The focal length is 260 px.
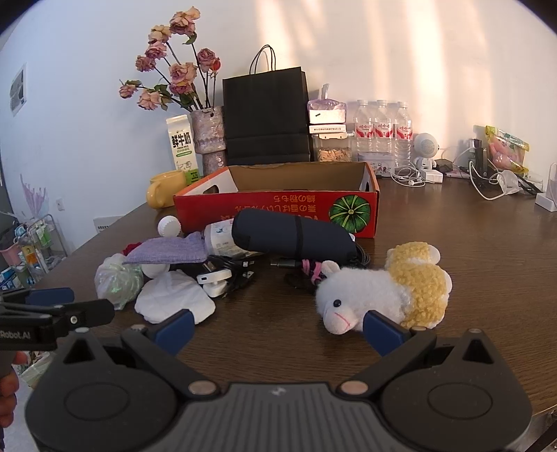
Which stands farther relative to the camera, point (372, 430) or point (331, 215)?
point (331, 215)

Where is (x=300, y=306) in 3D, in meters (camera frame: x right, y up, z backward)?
(0.021, -0.055, -0.254)

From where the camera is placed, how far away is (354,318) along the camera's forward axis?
19.4 cm

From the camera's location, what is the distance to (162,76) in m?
0.687

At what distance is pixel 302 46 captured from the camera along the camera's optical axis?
63.4 cm

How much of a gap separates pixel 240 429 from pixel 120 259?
305 mm

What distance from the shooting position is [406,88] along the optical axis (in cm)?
62.9

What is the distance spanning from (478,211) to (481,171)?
33.7 cm

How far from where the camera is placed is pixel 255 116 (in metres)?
0.689

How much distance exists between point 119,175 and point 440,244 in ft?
4.156

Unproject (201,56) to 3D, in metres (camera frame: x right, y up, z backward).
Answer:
(-0.217, 0.541, -0.546)

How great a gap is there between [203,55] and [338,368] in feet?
2.550

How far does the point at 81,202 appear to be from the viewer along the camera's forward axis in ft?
3.851

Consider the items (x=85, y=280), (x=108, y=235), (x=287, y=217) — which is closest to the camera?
(x=287, y=217)

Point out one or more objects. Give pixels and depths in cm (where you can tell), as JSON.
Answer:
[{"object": "open red cardboard box", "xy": [279, 205]}, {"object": "purple cloth", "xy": [167, 249], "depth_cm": 28.9}, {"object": "dark folded umbrella", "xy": [292, 235], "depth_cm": 27.4}, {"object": "white cloth", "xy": [172, 301], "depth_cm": 25.7}, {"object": "white charger", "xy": [214, 278], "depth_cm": 27.5}, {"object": "clear plastic bag", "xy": [118, 280]}]

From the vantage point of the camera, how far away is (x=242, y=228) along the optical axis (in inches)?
10.63

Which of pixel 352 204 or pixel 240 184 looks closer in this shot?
pixel 352 204

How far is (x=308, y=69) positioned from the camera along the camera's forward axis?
0.673 metres
